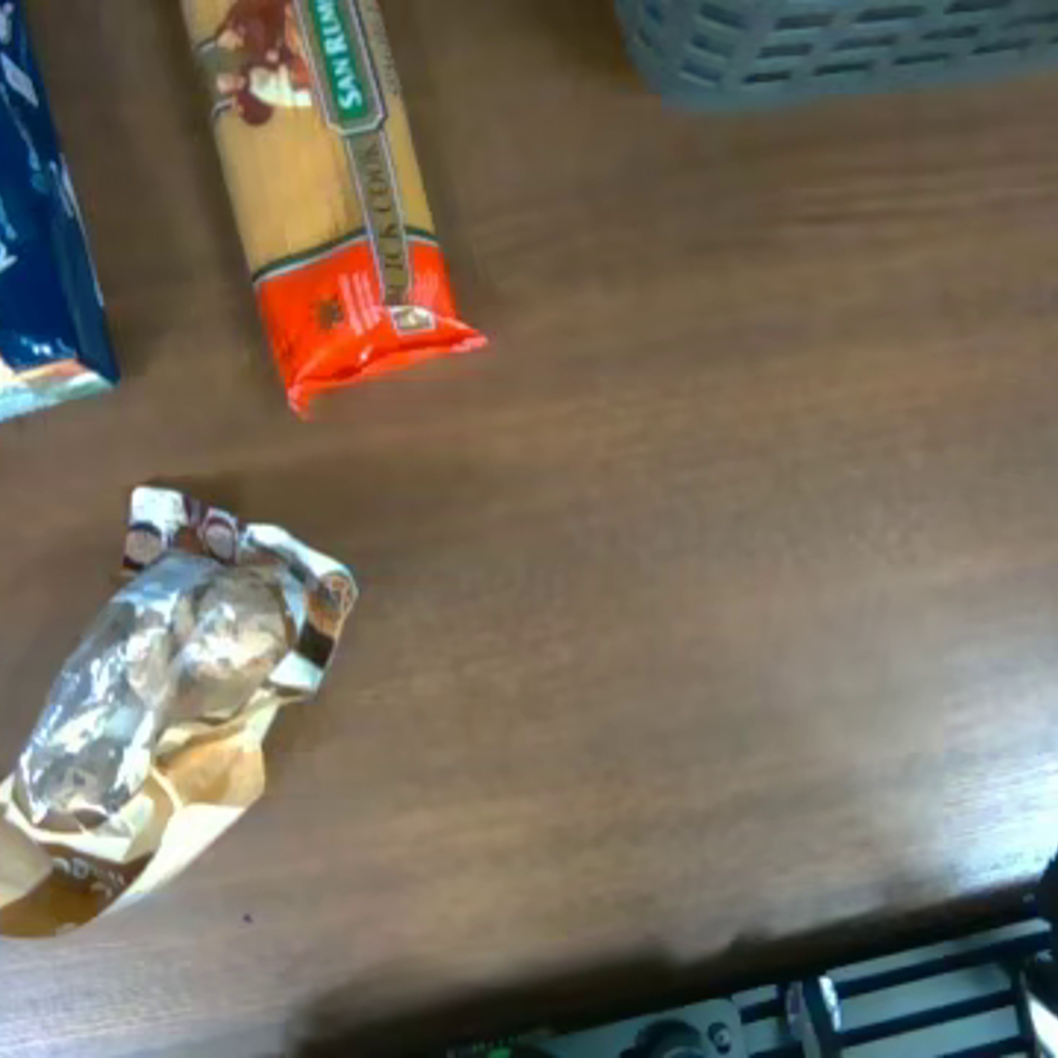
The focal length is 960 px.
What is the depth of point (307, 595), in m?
0.36
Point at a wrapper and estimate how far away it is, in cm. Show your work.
Location: (204, 648)
Endpoints: (45, 936), (258, 527)
Span in the image = sqrt((258 - 45)**2 + (936 - 527)**2) = 461 px
True span ~ 18.0 cm
Depth = focal length * true span / span in the image = 960 * 18.0 / 461 = 37.5 cm
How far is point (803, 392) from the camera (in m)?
0.45
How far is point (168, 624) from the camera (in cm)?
36.7
